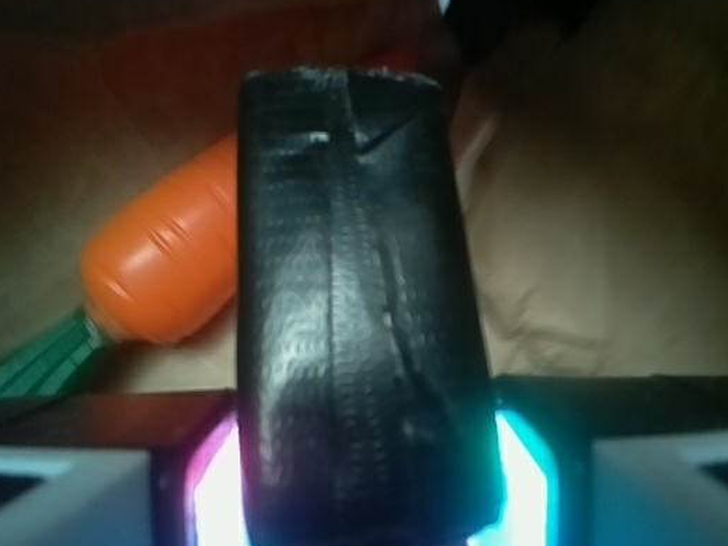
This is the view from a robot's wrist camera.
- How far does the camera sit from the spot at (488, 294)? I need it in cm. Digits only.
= 11.1
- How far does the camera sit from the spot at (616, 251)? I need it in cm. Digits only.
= 11.2
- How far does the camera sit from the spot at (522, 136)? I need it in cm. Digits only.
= 11.9
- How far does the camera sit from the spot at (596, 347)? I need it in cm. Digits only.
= 10.8
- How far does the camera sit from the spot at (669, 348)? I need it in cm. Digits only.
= 10.7
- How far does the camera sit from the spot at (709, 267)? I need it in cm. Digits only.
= 11.0
